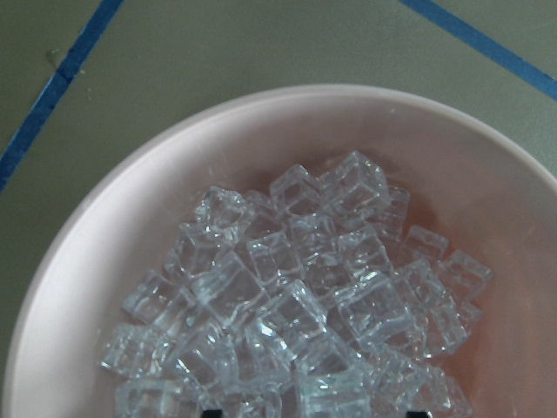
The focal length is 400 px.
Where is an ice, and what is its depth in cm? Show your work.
Location: (297, 191)
Opposite edges: (277, 209), (316, 179)
Size in the image = √((316 - 277)² + (209 - 179)²) = 49 px
Actual size ≈ 2.2 cm
Distance = focal length · actual size / size in the image = 400 · 2.2 / 49 = 18.0 cm
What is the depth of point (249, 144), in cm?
16.2
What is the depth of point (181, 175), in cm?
16.2
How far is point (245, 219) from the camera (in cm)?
18.1
